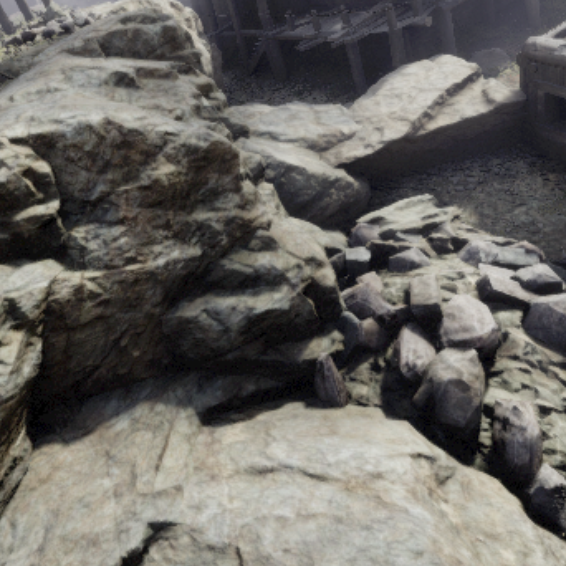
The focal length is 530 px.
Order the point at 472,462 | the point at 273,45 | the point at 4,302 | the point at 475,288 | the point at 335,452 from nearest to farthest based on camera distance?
the point at 4,302
the point at 335,452
the point at 472,462
the point at 475,288
the point at 273,45

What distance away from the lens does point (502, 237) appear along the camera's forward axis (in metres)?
12.1

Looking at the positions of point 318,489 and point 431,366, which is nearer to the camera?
point 318,489

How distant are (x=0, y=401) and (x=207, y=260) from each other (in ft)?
13.2

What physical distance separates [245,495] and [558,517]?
13.4 feet

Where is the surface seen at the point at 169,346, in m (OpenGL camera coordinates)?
(-1.96, -1.03, -9.00)

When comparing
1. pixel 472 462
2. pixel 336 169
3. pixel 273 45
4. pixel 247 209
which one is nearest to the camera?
pixel 472 462

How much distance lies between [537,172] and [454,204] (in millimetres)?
2236

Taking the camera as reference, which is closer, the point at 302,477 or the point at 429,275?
the point at 302,477

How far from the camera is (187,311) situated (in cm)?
878

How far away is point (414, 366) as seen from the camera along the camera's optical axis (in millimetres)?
9168

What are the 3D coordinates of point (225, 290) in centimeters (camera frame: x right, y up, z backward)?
(-103, -9, -925)

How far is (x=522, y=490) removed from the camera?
826 cm

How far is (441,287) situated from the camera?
34.3 ft

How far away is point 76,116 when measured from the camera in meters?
7.76

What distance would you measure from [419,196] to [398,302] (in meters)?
4.30

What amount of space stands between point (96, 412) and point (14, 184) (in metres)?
3.72

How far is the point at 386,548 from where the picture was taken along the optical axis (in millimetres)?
6769

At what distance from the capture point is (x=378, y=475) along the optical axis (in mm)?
7675

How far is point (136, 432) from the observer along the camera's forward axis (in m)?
8.15

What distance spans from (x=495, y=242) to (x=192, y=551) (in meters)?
8.37

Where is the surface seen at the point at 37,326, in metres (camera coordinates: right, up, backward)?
(-3.43, -0.60, -7.10)

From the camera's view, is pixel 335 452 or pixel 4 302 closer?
pixel 4 302
